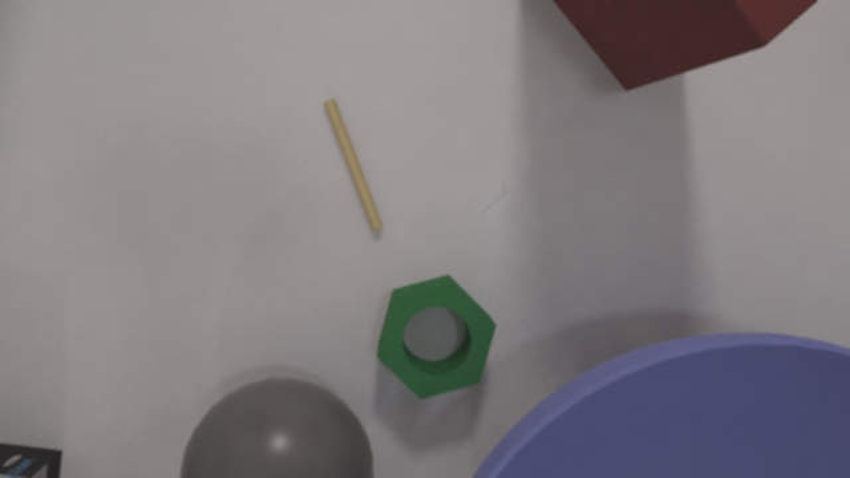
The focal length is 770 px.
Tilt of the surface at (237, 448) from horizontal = 38 deg
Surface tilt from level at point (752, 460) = 1 deg
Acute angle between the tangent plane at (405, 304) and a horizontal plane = 0 deg
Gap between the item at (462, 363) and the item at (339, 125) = 24 mm
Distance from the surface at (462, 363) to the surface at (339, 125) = 98 mm
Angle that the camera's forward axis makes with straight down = 6 deg
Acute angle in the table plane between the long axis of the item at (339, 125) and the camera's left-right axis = 69 deg
